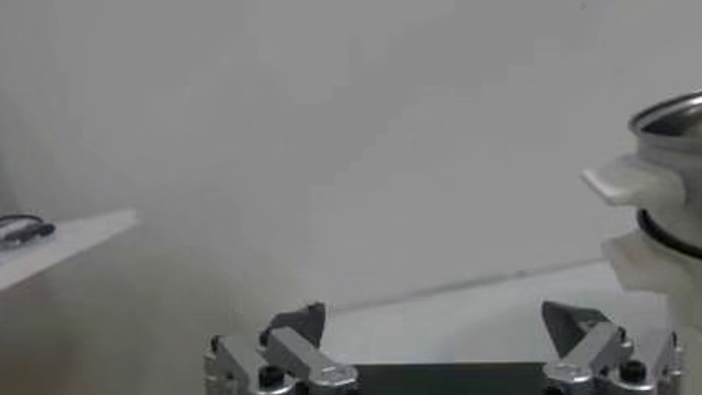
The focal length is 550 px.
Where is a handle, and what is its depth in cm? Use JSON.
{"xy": [636, 181], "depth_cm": 32.8}
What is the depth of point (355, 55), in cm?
67.4
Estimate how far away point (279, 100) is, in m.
0.691
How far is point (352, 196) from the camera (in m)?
0.713
